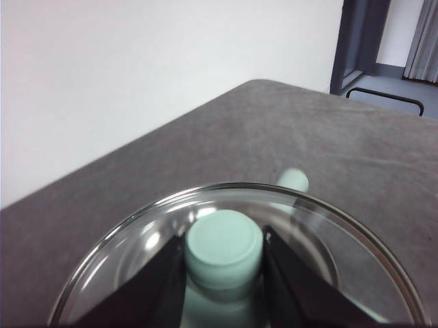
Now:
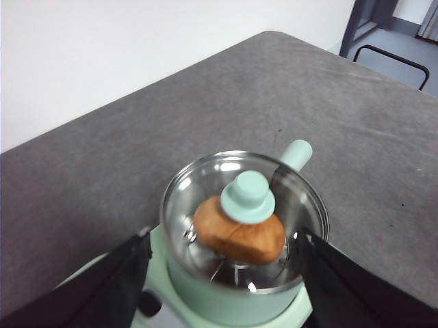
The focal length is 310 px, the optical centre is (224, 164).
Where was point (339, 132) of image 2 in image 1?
[340, 166]
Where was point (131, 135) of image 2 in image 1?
[109, 194]
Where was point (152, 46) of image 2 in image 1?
[131, 101]
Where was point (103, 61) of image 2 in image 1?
[78, 120]
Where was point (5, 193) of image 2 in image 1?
out of view
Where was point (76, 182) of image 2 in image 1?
[43, 252]
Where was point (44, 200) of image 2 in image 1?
[5, 278]
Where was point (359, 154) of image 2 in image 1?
[367, 186]
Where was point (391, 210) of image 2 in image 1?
[417, 247]
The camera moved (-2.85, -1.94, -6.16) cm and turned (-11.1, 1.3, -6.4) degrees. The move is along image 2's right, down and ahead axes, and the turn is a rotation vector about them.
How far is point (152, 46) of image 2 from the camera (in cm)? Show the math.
Same point in image 1: (131, 101)
Lens distortion: small
Without the rotation = (131, 101) rotated by (11.1, -1.3, 6.4) degrees = (129, 23)
Parallax in x = 129 - 152 = -23 px
Pixels from centre = 129 - 224 = -95 px
Depth = (focal length * move right - pixels from centre * move ahead) / parallax = (310 * (-2.85) - (-95) * (-6.16)) / (-23) = (-883.5 - 585.2) / (-23) = -1468.7 / (-23) = 63.9 cm
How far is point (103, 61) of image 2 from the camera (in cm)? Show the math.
Same point in image 1: (78, 120)
Lens distortion: small
Without the rotation = (78, 120) rotated by (11.1, -1.3, 6.4) degrees = (71, 37)
Parallax in x = 71 - 103 = -32 px
Pixels from centre = 71 - 224 = -153 px
Depth = (focal length * move right - pixels from centre * move ahead) / parallax = (310 * (-2.85) - (-153) * (-6.16)) / (-32) = (-883.5 - 942.48) / (-32) = -1825.98 / (-32) = 57.1 cm
